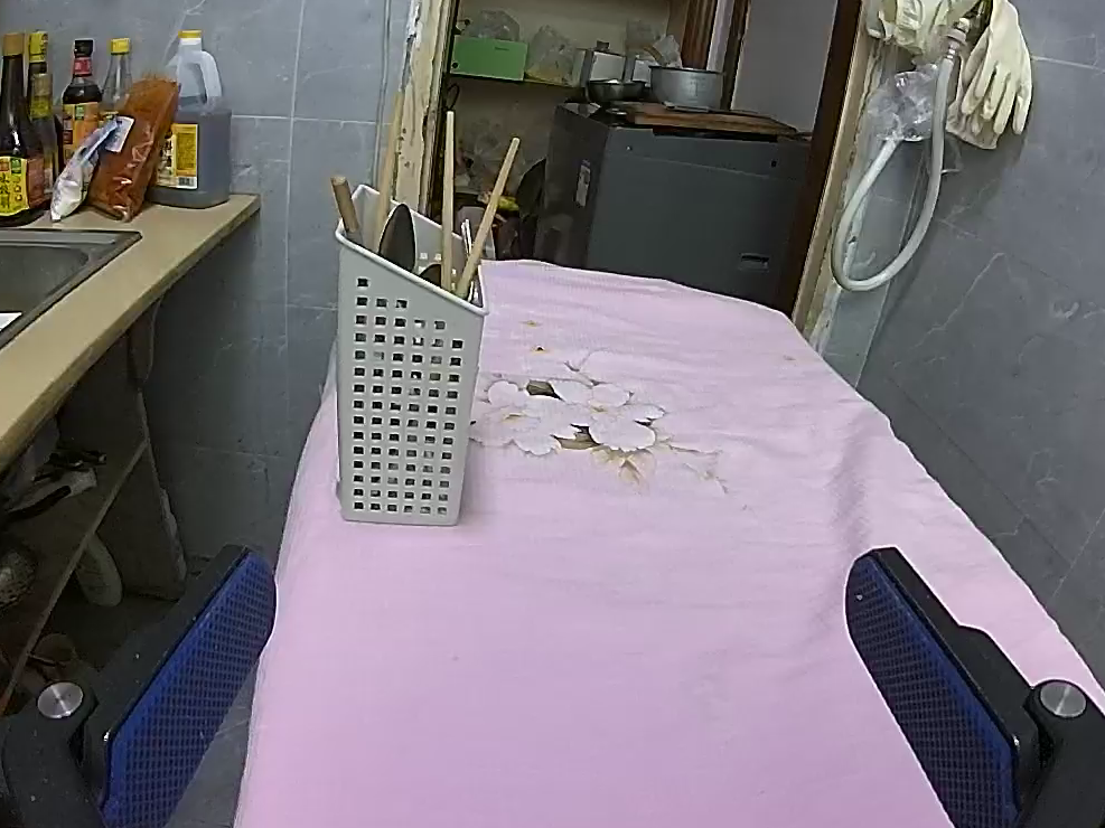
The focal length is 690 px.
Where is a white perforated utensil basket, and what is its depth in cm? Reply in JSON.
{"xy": [406, 341], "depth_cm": 33.4}
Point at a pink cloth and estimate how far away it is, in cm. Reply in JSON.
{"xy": [581, 755], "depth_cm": 26.2}
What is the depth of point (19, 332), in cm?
47.3
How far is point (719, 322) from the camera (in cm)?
75.0
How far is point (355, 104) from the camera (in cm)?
92.4
